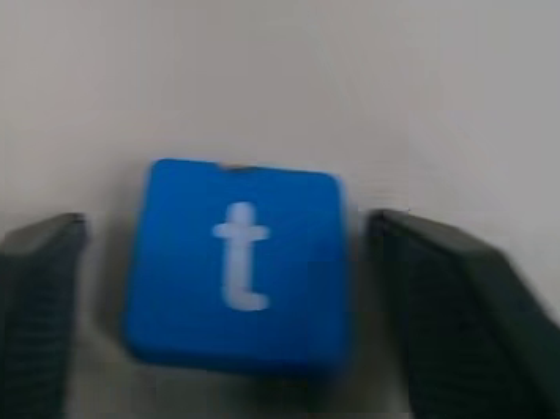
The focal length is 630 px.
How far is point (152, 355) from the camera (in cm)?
8.6
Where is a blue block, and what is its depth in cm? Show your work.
Position in the image: (240, 255)
Opposite edges: (134, 259), (347, 278)
Apparent span = sqrt((347 - 134)**2 + (278 - 259)**2) = 214 px
Actual span ~ 3.2 cm
Distance from the camera = focal length * actual span / apparent span = 630 * 3.2 / 214 = 9.4 cm
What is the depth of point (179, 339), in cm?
8.6
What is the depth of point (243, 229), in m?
0.097
